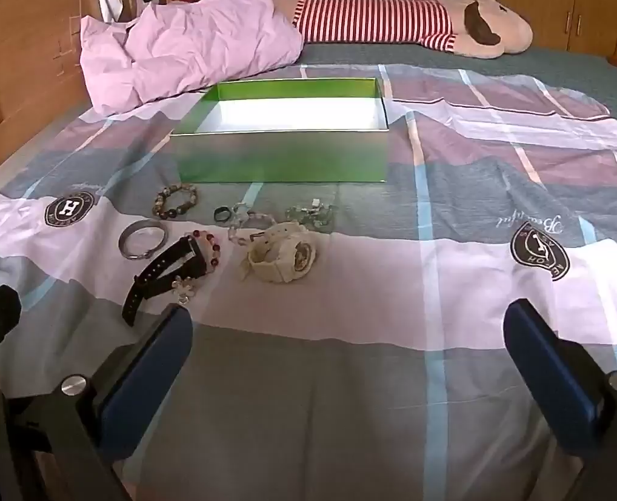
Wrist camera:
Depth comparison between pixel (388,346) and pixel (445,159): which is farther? Pixel (445,159).
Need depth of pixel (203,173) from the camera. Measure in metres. 0.469 m.
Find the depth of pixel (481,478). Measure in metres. 0.197 m.
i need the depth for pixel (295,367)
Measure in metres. 0.280 m.
